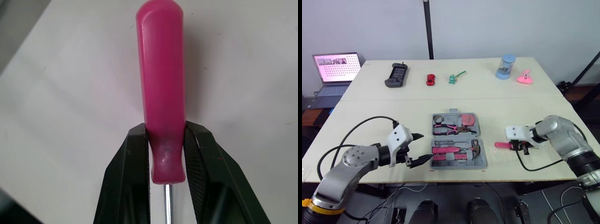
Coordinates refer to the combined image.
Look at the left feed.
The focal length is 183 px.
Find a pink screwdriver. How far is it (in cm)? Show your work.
Position in the image: (160, 70)
Endpoints: (141, 92), (183, 91)
Size in the image = √((183 - 141)² + (92 - 91)²) = 42 px
True size ≈ 1.9 cm
Depth = focal length × true size / size in the image = 183 × 1.9 / 42 = 8.3 cm
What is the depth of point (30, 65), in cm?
11.0
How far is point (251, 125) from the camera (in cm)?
10.4
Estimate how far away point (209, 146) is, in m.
0.07
